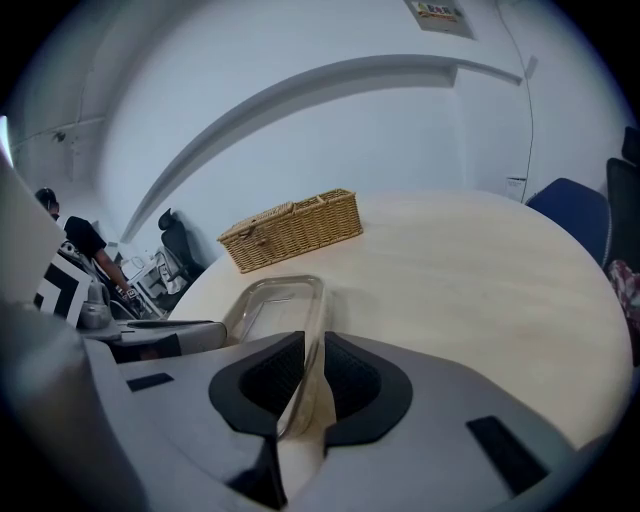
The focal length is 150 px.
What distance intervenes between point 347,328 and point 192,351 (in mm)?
176

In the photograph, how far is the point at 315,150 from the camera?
2.851 feet

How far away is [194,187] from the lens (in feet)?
3.544

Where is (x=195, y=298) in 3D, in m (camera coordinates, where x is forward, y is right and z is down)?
(0.314, -0.313, 0.106)

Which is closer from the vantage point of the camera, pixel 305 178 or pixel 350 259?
pixel 350 259

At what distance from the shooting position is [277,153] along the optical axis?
90.1cm

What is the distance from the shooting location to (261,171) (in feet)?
3.208

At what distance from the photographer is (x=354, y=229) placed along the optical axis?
1.035ft

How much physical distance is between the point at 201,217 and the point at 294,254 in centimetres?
147.3

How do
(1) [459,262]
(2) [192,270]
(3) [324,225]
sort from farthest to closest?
(2) [192,270], (3) [324,225], (1) [459,262]

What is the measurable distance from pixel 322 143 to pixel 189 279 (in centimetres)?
157.8

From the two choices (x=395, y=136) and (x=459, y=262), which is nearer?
(x=459, y=262)

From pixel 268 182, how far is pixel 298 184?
9.06 inches

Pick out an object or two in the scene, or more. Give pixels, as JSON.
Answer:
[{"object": "container", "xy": [265, 304]}]

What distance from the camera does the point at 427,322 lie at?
4.88 inches

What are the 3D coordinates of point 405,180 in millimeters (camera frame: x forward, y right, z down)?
(886, 592, -523)

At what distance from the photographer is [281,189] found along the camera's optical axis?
40.73 inches

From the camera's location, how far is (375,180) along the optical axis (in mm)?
922
